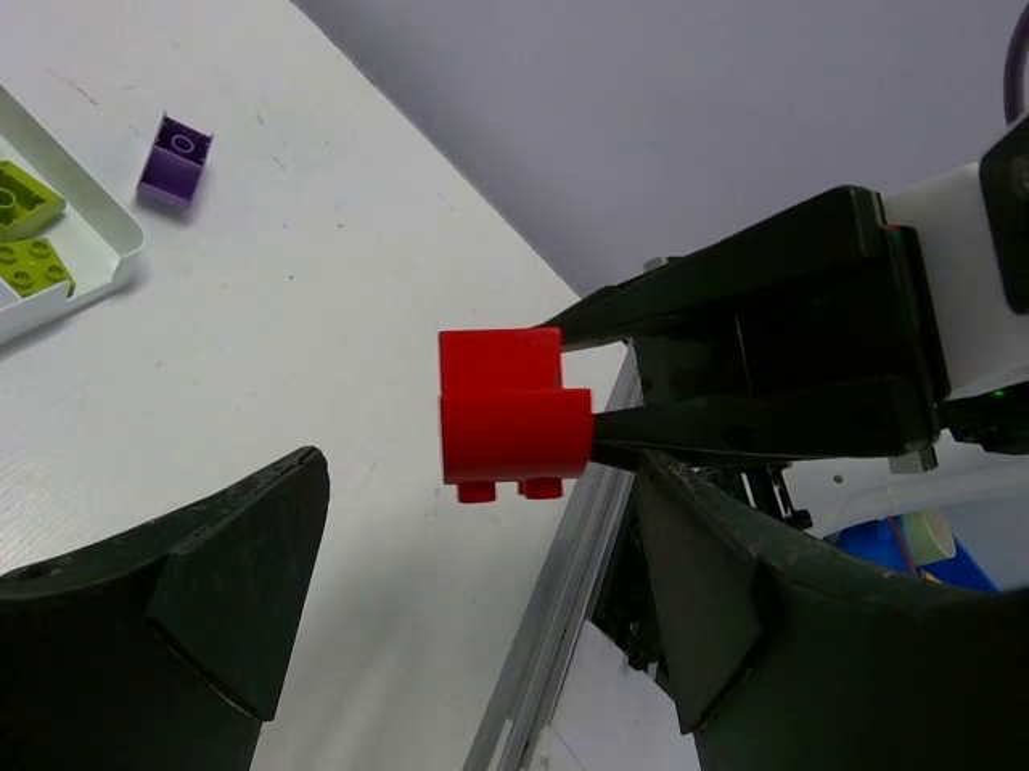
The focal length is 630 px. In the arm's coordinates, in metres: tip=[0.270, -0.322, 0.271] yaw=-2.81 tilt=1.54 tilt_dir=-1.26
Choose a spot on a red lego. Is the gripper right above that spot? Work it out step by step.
Red lego: pixel (512, 426)
Where the gripper would land: (479, 462)
Error right in the picture ≈ -0.003 m
Error up in the picture ≈ 0.000 m
Picture right, in the arm's axes = (cos(yaw), sin(yaw)) = (cos(-2.81), sin(-2.81)) = (-0.946, -0.326)
Picture up, in the arm's axes = (-sin(yaw), cos(yaw)) = (0.326, -0.946)
Move = error right × picture right + error up × picture up = -0.003 × (-0.946, -0.326) + 0.000 × (0.326, -0.946) = (0.003, 0.001) m
Target = tip + move = (0.270, -0.322) + (0.003, 0.001) = (0.273, -0.321) m
Distance to move = √(0.003² + 0.001²) = 0.003 m
Lined up (within 0.02 m)? 0.003 < 0.02, so yes
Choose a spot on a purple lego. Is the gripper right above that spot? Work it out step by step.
Purple lego: pixel (172, 169)
Where the gripper would land: (479, 462)
Error right in the picture ≈ -0.100 m
Error up in the picture ≈ 0.278 m
Picture right, in the arm's axes = (cos(yaw), sin(yaw)) = (cos(-2.81), sin(-2.81)) = (-0.946, -0.326)
Picture up, in the arm's axes = (-sin(yaw), cos(yaw)) = (0.326, -0.946)
Move = error right × picture right + error up × picture up = -0.100 × (-0.946, -0.326) + 0.278 × (0.326, -0.946) = (0.185, -0.230) m
Target = tip + move = (0.270, -0.322) + (0.185, -0.230) = (0.455, -0.552) m
Distance to move = √(0.185² + (-0.230)²) = 0.295 m
Lined up (within 0.02 m)? 0.295 ≥ 0.02, so no
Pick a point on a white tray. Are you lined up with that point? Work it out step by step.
White tray: pixel (98, 240)
Where the gripper would land: (479, 462)
Error right in the picture ≈ -0.119 m
Error up in the picture ≈ 0.226 m
Picture right, in the arm's axes = (cos(yaw), sin(yaw)) = (cos(-2.81), sin(-2.81)) = (-0.946, -0.326)
Picture up, in the arm's axes = (-sin(yaw), cos(yaw)) = (0.326, -0.946)
Move = error right × picture right + error up × picture up = -0.119 × (-0.946, -0.326) + 0.226 × (0.326, -0.946) = (0.186, -0.175) m
Target = tip + move = (0.270, -0.322) + (0.186, -0.175) = (0.456, -0.497) m
Distance to move = √(0.186² + (-0.175)²) = 0.255 m
Lined up (within 0.02 m)? 0.255 ≥ 0.02, so no
